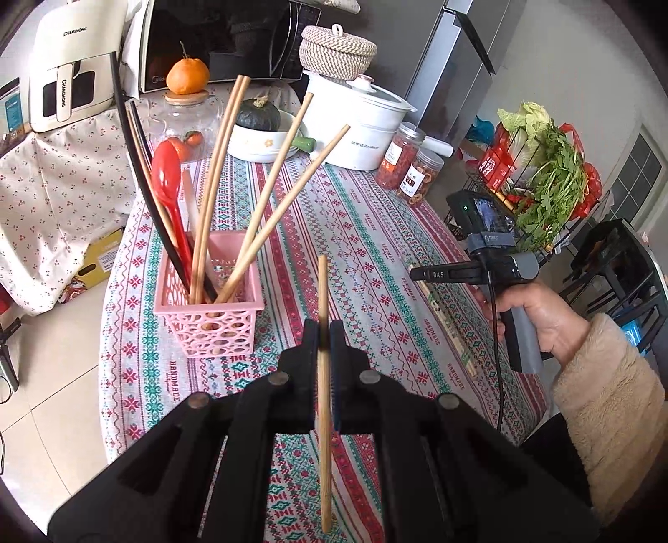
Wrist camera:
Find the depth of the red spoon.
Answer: 14.7 cm.
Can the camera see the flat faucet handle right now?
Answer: No.
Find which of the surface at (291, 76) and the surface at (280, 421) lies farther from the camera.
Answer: The surface at (291, 76).
